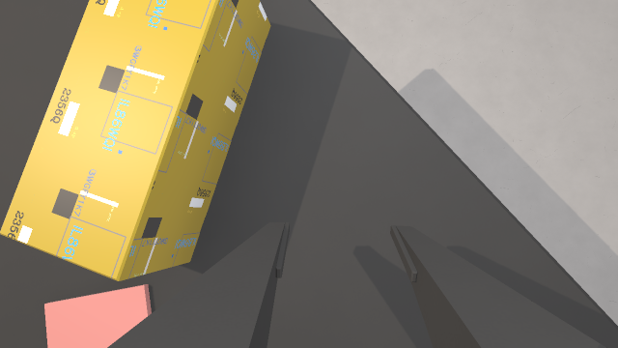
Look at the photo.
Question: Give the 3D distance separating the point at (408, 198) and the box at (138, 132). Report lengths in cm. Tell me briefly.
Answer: 13.0 centimeters or so.

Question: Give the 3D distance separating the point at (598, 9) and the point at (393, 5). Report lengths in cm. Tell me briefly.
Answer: 53.5 centimeters or so.

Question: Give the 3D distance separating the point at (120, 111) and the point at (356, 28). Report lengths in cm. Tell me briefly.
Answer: 98.7 centimeters or so.

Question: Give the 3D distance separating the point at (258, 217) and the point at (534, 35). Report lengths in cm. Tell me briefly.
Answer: 106.9 centimeters or so.

